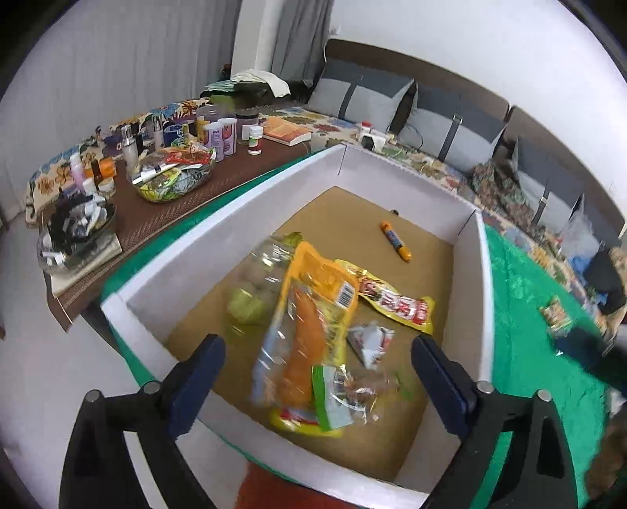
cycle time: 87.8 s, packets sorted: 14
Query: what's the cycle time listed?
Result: the cycle time is 87.8 s.
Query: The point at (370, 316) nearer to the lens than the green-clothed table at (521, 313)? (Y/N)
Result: Y.
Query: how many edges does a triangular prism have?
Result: a triangular prism has nine edges.
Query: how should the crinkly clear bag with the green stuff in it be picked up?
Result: pinch the loose plastic gently
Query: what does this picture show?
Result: a gripper's view of a shallow white-walled box of packaged food in a room with a cluttered table and a sofa.
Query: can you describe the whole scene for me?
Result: an open box with white walls and a brown bottom sits on a green cloth, holding several food packets and an orange marker-like item. behind it there's a brown table crowded with bottles, jars and bowls of small things, next to a sofa with grey cushions and a patterned cover. dark gripper jaws reach in from the bottom of the view.
